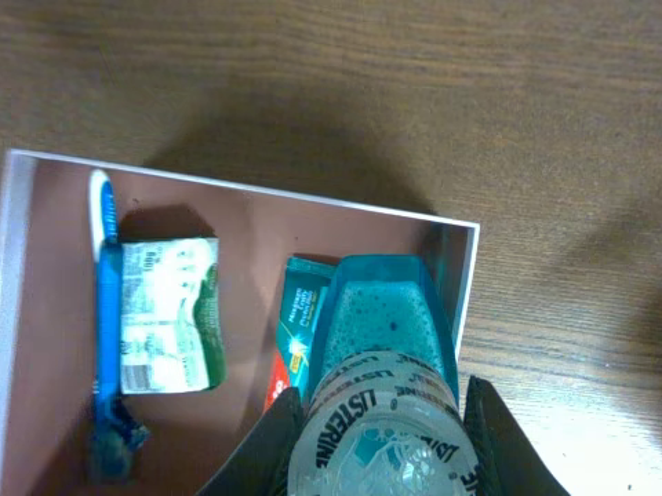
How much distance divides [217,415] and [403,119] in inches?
8.40

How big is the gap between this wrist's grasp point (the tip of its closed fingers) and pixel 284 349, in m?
0.170

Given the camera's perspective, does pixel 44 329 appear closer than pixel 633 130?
Yes

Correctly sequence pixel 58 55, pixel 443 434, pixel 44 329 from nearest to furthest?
pixel 443 434, pixel 44 329, pixel 58 55

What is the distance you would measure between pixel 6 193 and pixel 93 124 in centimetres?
10.7

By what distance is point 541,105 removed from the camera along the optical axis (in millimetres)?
255

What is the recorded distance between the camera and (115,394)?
25.9 cm

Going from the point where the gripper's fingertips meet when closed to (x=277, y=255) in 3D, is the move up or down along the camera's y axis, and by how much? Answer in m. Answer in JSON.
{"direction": "up", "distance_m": 0.030}

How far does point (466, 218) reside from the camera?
0.263 meters

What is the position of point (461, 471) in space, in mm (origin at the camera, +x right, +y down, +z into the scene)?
(18, 31, 60)

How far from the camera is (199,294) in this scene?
25.2 centimetres

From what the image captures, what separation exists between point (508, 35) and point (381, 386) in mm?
253

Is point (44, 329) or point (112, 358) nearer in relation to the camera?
point (44, 329)

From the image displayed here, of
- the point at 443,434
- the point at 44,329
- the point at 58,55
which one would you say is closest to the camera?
the point at 443,434

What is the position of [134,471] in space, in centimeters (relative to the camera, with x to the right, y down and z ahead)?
(-12.1, 13.9, 28.4)

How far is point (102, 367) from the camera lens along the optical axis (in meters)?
0.253

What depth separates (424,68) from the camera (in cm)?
26.0

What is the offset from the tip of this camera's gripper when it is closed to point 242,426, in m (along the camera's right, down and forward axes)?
(-0.060, 0.076, 0.186)

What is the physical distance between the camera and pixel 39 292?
213mm

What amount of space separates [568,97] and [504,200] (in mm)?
71

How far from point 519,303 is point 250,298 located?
163 mm

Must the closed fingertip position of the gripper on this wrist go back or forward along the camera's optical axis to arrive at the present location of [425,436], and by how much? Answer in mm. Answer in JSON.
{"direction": "back", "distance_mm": 28}

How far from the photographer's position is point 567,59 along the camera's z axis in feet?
0.827

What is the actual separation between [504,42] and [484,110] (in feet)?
0.136

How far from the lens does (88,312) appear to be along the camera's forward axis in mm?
254

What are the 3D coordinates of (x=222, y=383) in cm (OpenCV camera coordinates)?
(-6.6, 8.4, 28.0)

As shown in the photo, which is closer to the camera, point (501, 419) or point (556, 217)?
point (501, 419)
